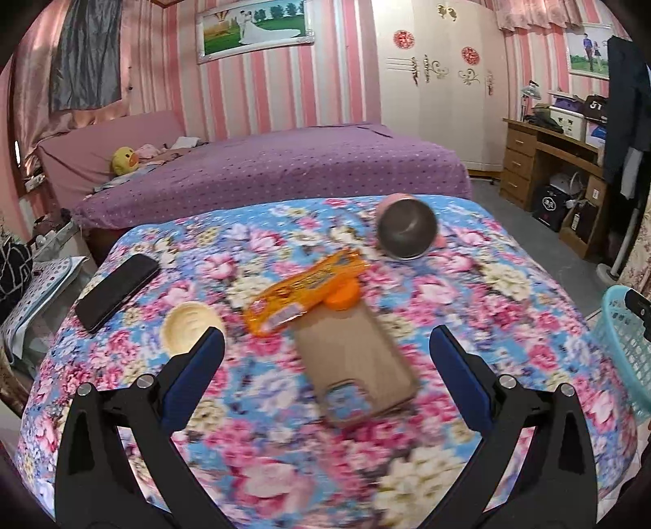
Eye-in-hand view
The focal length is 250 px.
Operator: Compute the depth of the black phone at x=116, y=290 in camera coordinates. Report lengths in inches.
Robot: 10.1 in
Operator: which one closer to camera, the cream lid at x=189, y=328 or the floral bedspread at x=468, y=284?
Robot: the cream lid
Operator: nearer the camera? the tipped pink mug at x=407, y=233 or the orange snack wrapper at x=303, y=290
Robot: the orange snack wrapper
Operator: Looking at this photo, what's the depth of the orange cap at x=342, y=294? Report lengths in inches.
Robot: 9.3 in
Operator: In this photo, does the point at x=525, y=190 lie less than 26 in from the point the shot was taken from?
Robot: no
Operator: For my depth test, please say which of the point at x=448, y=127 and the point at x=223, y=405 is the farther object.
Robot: the point at x=448, y=127
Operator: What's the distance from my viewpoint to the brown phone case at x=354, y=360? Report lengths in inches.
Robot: 7.4 in
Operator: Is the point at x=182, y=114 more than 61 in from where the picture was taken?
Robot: yes
